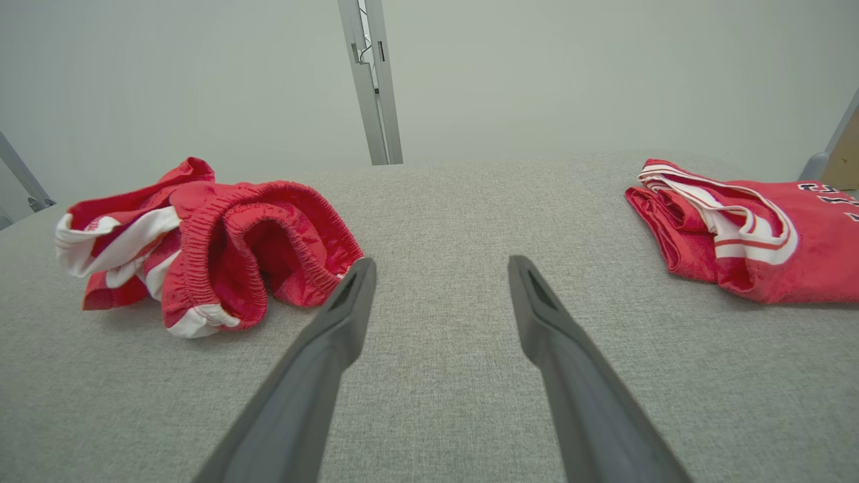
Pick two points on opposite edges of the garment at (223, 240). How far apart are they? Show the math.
Physical size ≈ 17.4 cm
Endpoints: (87, 285), (331, 206)
Apparent size = √((331 - 87)² + (285 - 206)²) = 256 px
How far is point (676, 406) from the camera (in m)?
0.169
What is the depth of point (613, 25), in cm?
59.8
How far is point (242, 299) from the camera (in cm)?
22.9
